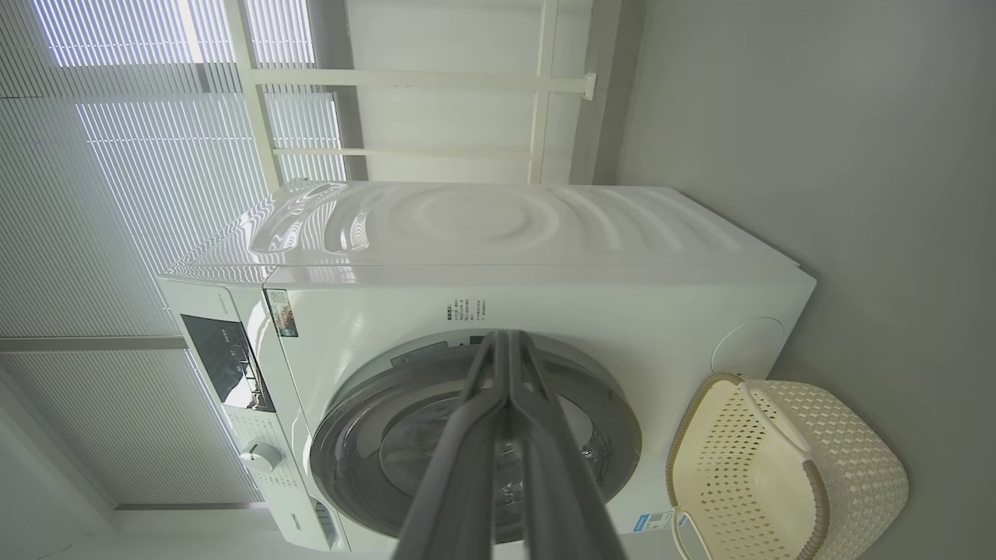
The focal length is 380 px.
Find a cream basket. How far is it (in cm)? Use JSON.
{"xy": [778, 474], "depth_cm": 59.3}
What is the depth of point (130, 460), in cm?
223.5
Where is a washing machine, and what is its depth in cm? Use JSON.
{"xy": [545, 256], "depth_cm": 52.9}
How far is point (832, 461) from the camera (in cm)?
38.4
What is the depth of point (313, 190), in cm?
73.5
